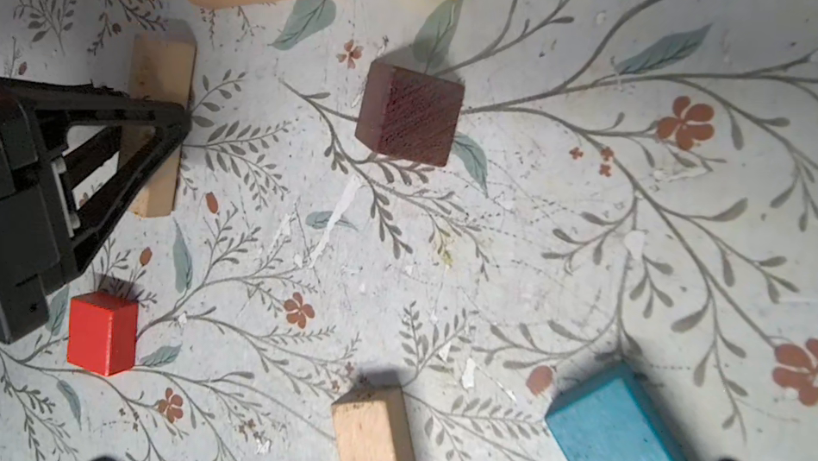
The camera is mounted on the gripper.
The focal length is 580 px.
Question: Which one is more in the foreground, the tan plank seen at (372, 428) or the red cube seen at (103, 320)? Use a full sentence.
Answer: Of the tan plank seen at (372, 428) and the red cube seen at (103, 320), the camera is closer to the tan plank.

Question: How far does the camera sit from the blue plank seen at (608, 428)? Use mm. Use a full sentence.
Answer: From where the picture was taken, the blue plank seen at (608, 428) is about 180 mm away.

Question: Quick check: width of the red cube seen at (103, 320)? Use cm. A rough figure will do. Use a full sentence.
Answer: A grasp on the red cube seen at (103, 320) requires a jaw opening of about 3 cm.

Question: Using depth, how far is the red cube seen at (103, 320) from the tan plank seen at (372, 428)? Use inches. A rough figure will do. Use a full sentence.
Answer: The distance separating the red cube seen at (103, 320) and the tan plank seen at (372, 428) is roughly 6 in.

